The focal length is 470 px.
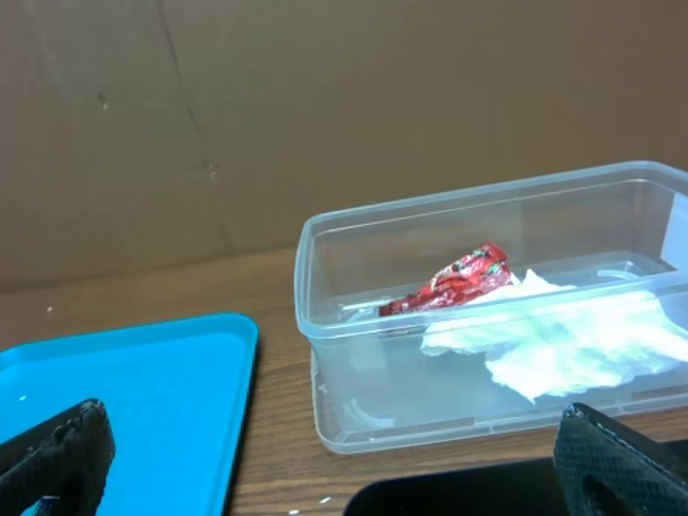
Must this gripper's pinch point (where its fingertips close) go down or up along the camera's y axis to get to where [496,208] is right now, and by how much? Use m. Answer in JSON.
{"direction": "up", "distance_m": 0.080}

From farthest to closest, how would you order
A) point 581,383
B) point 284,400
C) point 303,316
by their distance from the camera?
point 284,400
point 581,383
point 303,316

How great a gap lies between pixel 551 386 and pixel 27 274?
68.5 cm

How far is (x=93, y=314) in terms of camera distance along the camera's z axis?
21.85 inches

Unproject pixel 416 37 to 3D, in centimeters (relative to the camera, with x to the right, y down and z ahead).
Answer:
(8.2, -24.9, 52.4)

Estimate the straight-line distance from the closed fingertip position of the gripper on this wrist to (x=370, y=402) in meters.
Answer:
0.218

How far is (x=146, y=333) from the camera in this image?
47.0cm

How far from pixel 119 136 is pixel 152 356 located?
28.8cm

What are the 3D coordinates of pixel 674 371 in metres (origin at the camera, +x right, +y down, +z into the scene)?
(0.212, 0.073, 0.302)

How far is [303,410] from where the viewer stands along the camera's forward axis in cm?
35.6

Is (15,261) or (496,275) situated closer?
(496,275)

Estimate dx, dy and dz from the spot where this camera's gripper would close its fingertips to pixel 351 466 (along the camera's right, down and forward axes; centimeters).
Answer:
(0.8, 10.2, 20.9)

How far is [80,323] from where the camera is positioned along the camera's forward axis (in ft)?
1.776

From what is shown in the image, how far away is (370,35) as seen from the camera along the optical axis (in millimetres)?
521

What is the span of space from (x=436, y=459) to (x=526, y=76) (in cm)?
44.9

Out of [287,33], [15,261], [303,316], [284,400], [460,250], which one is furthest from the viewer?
[15,261]

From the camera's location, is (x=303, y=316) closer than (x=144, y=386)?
Yes

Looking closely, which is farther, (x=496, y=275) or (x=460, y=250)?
(x=460, y=250)

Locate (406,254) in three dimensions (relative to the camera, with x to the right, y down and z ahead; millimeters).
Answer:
(59, -4, 447)

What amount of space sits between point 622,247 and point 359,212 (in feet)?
0.853

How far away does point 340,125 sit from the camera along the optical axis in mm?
567

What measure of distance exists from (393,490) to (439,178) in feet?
1.434

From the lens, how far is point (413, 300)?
0.396 meters

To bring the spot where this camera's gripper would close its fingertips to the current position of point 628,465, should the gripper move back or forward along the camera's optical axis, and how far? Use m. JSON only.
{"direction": "back", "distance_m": 0.022}

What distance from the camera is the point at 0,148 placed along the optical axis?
0.568 meters

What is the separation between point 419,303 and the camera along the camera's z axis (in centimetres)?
39.4

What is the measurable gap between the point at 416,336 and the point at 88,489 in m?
0.208
